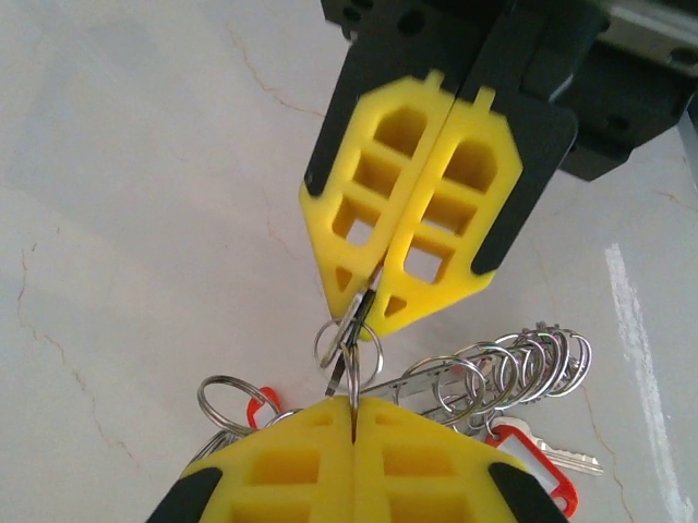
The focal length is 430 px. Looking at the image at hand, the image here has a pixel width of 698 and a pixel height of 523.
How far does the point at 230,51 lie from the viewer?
39.2 centimetres

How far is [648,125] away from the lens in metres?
0.111

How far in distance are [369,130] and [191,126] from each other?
1.021 feet

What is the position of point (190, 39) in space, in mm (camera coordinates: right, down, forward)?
(-155, -215, 414)

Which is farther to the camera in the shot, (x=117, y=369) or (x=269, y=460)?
(x=117, y=369)

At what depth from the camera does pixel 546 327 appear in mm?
230

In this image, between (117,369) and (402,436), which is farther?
(117,369)

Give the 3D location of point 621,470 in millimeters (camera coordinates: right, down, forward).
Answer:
(130, 100, 202)

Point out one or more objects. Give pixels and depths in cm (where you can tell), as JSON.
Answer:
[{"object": "off-white table", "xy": [132, 218], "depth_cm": 33.8}, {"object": "keys", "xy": [531, 455], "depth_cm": 21.2}, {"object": "keyring", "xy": [469, 376]}]

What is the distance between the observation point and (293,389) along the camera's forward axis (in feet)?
0.834

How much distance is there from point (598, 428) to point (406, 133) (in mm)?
192

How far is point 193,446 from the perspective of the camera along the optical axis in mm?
254

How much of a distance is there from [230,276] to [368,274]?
0.208 meters

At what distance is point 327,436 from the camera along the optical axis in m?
0.073

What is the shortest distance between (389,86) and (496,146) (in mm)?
27

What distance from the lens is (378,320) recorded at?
10.8 cm

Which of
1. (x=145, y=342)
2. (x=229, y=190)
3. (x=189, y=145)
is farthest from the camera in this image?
(x=189, y=145)

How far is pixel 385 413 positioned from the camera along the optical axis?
0.082 m
